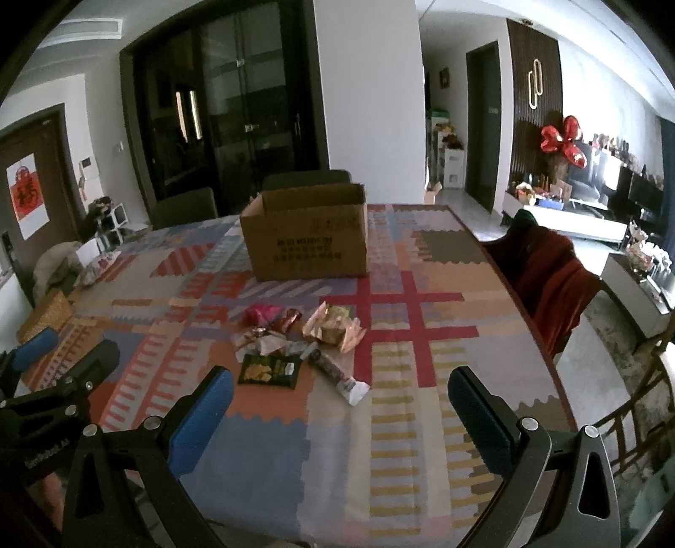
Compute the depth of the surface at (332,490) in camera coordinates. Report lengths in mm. approximately 218 millimetres
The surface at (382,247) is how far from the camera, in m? approximately 0.609 metres
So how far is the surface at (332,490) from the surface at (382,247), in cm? approximately 51.5 centimetres
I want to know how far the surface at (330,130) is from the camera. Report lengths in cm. approximately 134.6 centimetres
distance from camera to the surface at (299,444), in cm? approximately 26.5 centimetres
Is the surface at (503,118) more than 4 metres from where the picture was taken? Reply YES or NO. NO
